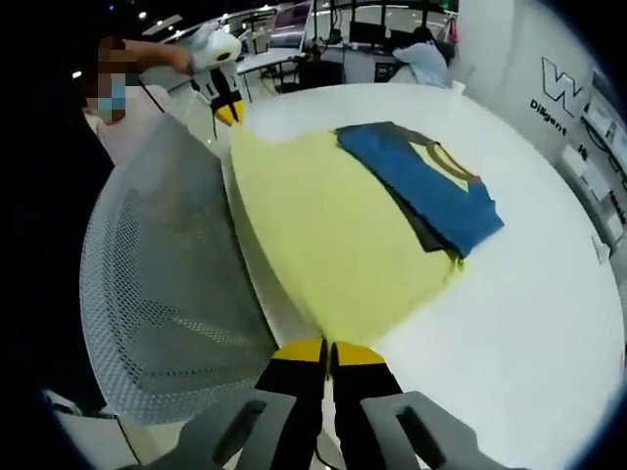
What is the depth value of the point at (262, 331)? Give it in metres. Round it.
0.21
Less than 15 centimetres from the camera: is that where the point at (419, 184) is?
no
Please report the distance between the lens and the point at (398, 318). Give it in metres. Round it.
0.20
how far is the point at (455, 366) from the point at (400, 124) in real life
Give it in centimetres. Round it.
49
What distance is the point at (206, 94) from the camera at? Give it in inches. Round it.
9
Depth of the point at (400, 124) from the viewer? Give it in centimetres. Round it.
41
